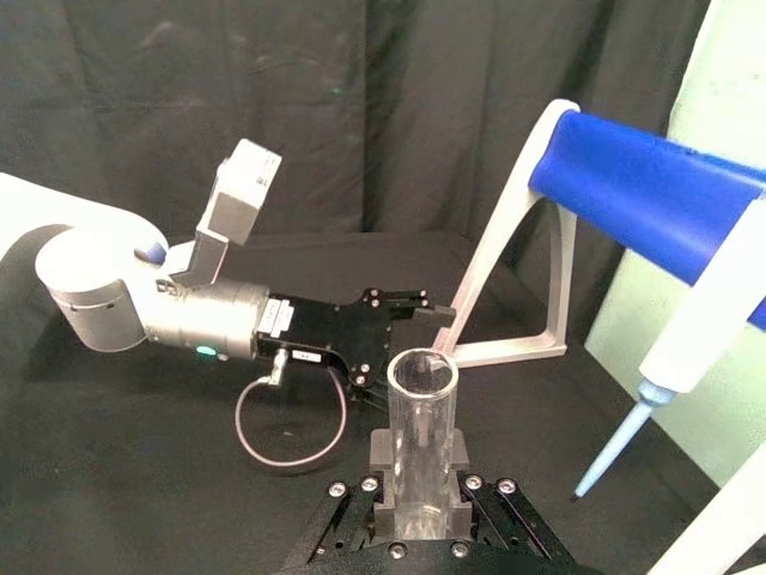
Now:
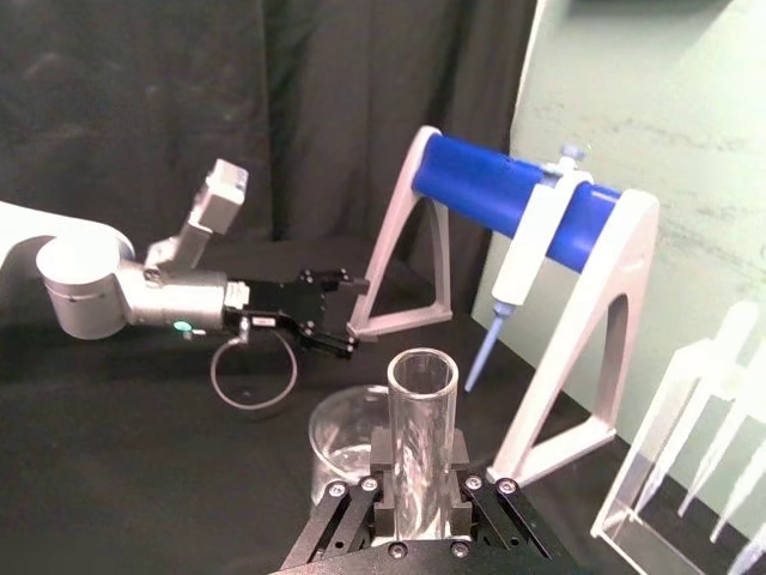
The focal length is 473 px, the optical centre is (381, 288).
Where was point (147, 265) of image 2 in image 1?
[161, 274]
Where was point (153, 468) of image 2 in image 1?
[153, 526]
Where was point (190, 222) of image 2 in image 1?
[200, 227]
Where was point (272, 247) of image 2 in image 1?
[358, 240]
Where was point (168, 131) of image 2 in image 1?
[252, 101]
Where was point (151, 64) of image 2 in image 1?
[237, 23]
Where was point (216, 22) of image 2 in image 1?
out of view
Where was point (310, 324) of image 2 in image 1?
[365, 368]
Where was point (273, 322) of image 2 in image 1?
[319, 359]
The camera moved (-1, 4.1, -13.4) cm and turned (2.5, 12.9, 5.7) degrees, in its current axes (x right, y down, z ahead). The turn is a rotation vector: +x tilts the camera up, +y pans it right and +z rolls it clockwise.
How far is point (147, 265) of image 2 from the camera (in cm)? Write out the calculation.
In image 1: (161, 274)
Lens distortion: small
With the camera's turn undone = (161, 274) rotated by (-2.5, -12.9, -5.7) degrees = (14, 325)
Shift in x = 14 − 147 = -133 px
Pixels from centre = 14 − 381 = -367 px
Depth = (focal length × move right − pixels from centre × move ahead) / shift = (473 × (-1) − (-367) × (-13.4)) / (-133) = (-473 − 4917.8) / (-133) = -5390.8 / (-133) = 40.5 cm
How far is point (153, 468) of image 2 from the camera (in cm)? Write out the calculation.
In image 1: (153, 526)
Lens distortion: small
With the camera's turn undone = (153, 526) rotated by (-2.5, -12.9, -5.7) degrees = (27, 622)
Shift in y = 622 − 468 = 154 px
Pixels from centre = 622 − 288 = 334 px
Depth = (focal length × move down − pixels from centre × move ahead) / shift = (473 × 4.1 − 334 × (-13.4)) / 154 = (1939.3 − (-4475.6)) / 154 = 6414.9 / 154 = 41.7 cm
